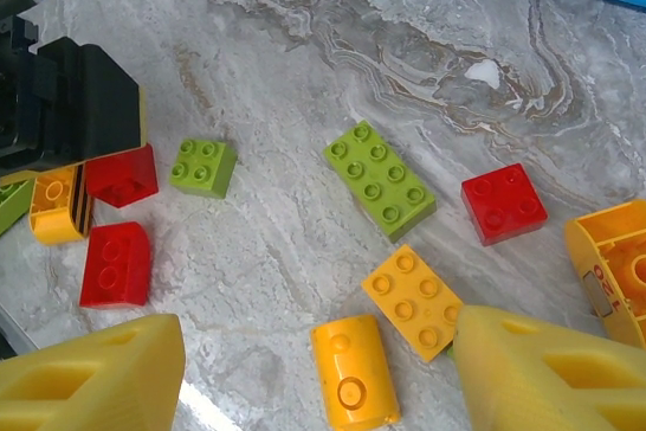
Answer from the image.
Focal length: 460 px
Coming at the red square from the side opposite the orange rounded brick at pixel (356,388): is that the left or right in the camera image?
right
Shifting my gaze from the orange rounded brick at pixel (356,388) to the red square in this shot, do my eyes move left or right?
right
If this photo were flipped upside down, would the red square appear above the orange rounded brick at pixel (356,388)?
no
